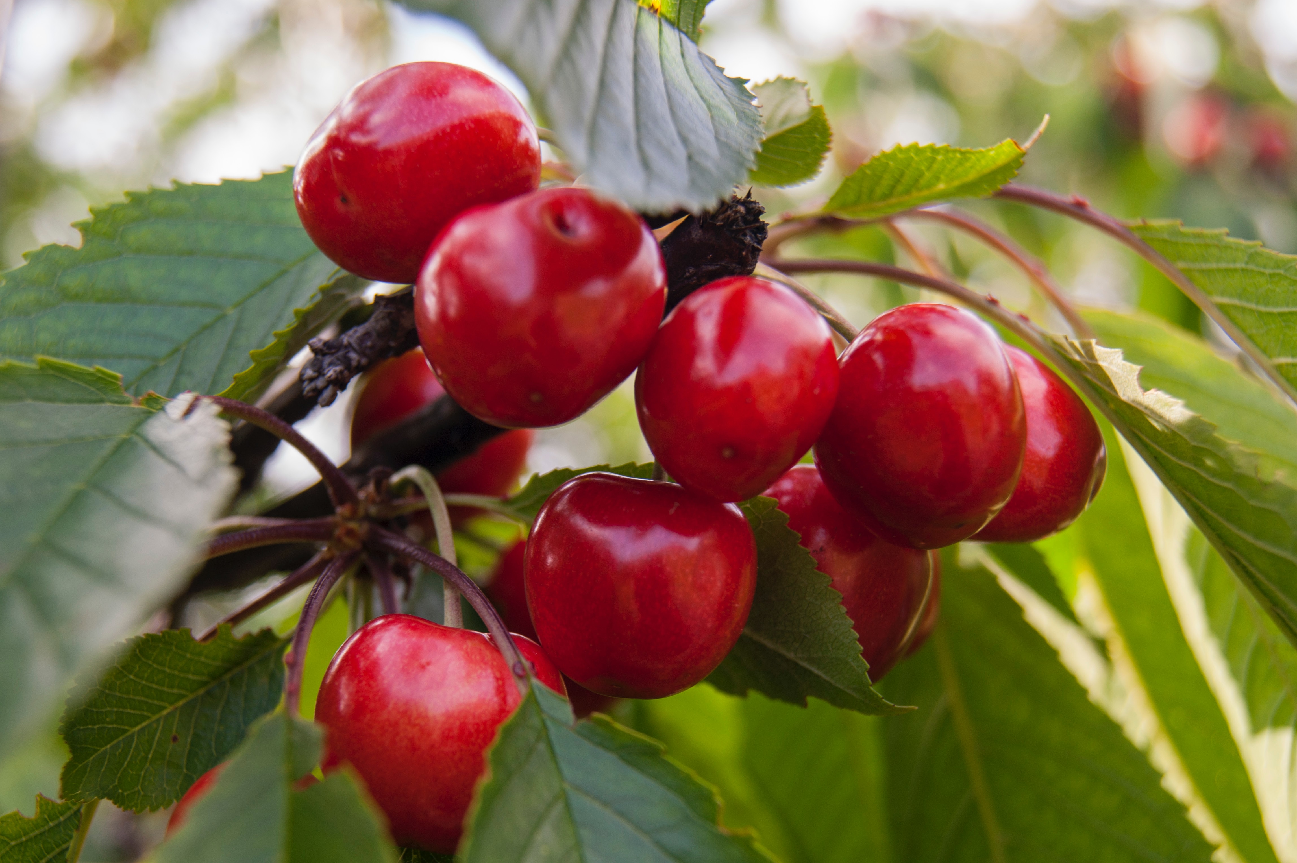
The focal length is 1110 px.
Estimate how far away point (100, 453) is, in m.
0.09
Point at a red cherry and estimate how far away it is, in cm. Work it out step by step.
Position in the image: (540, 306)
Edge pixels: (436, 371), (651, 233)
Span in the image = sqrt((651 - 436)**2 + (371 - 233)**2) = 255 px
Actual span ~ 2.1 cm
Depth = focal length * actual span / span in the image = 1110 * 2.1 / 255 = 9.1 cm
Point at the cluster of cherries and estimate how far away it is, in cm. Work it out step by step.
Position in the image: (698, 420)
Edge pixels: (309, 232), (1055, 530)
Span in the image = sqrt((1055 - 309)**2 + (530 - 232)**2) = 803 px
Actual span ~ 7.5 cm
Depth = focal length * actual span / span in the image = 1110 * 7.5 / 803 = 10.4 cm
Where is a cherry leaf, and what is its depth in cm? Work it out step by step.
Position in the image: (166, 714)
Edge pixels: (60, 784), (285, 639)
Span in the image = sqrt((285 - 60)**2 + (784 - 639)**2) = 268 px
Actual span ~ 2.8 cm
Depth = focal length * actual span / span in the image = 1110 * 2.8 / 268 = 11.6 cm
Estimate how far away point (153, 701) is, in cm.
11.5
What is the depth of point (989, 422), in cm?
10.4
